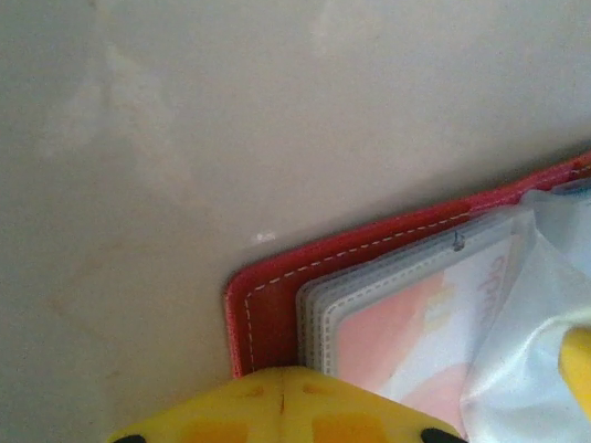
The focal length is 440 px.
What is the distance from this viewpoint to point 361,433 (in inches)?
2.73

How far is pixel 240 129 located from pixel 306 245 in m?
0.026

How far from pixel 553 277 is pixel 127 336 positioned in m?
0.101

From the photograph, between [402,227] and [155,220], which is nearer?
[155,220]

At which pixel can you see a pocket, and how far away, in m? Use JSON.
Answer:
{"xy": [424, 315], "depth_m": 0.094}

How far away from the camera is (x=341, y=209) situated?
3.25 inches

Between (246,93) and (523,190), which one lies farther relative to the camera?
(523,190)

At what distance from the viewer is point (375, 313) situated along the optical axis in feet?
0.275

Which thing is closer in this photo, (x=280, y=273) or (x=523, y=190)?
(x=280, y=273)

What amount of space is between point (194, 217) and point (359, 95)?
35mm

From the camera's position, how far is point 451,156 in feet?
0.316

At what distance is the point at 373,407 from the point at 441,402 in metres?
0.054

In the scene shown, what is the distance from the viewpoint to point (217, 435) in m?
0.065

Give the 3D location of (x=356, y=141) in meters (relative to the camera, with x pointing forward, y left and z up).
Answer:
(0.079, -0.011, 0.014)

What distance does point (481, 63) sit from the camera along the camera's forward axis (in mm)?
90

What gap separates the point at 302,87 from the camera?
0.068 meters

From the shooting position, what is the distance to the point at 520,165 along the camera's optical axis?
0.115m

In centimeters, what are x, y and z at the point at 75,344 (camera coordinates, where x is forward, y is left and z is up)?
(6.2, 3.2, -1.8)
